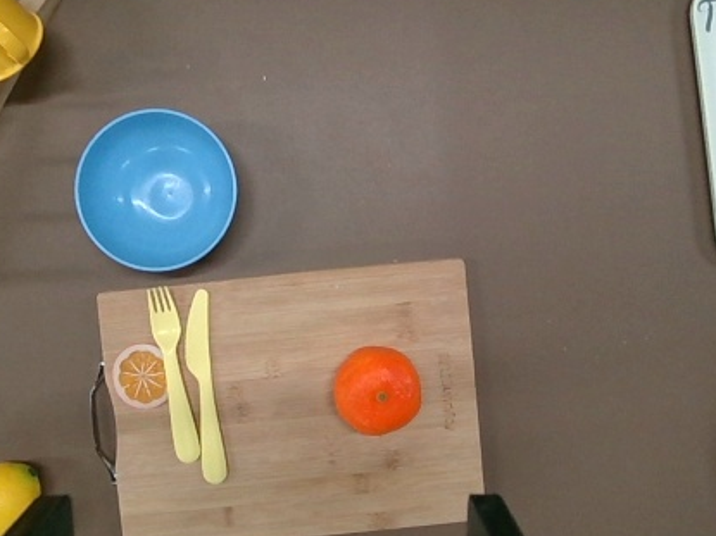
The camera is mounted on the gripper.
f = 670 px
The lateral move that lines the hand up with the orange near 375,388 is 5.9 centimeters to the right.
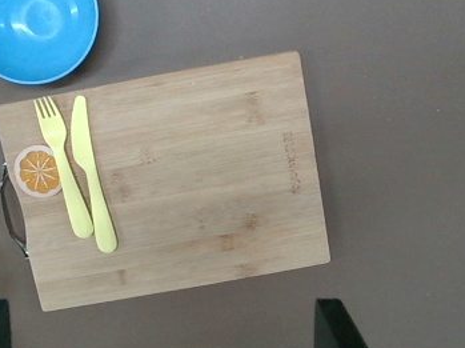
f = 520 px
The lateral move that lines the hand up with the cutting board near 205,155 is 2.0 centimeters to the right.
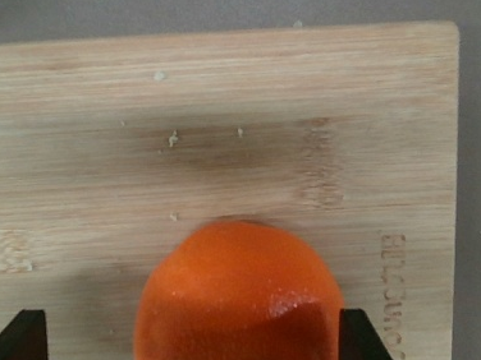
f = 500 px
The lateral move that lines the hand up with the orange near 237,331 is 1.4 centimeters to the right.
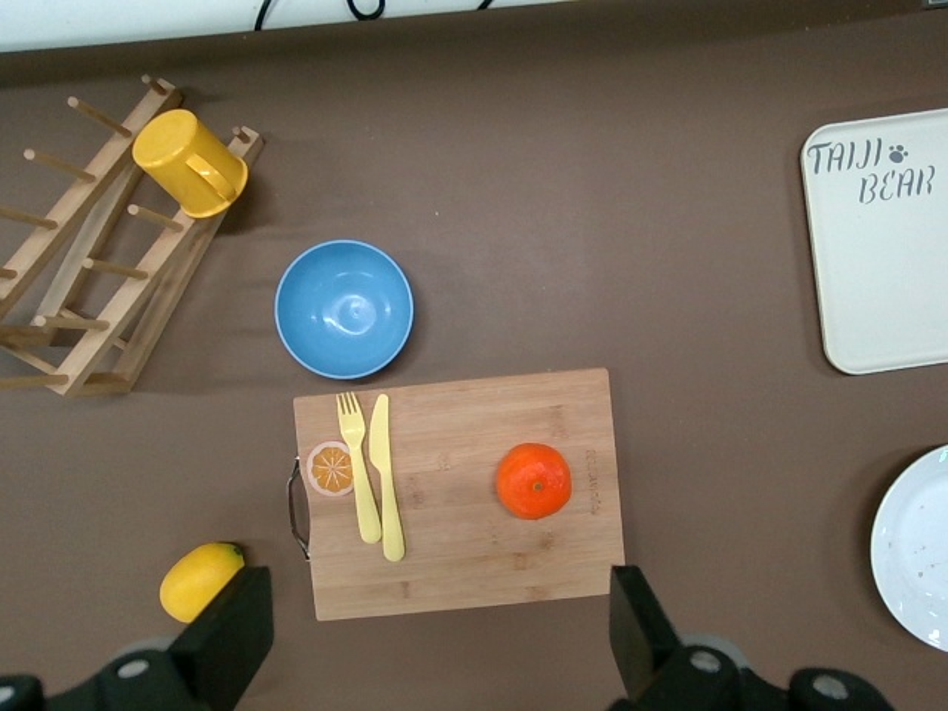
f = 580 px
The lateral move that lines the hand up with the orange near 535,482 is 6.3 centimeters to the right.
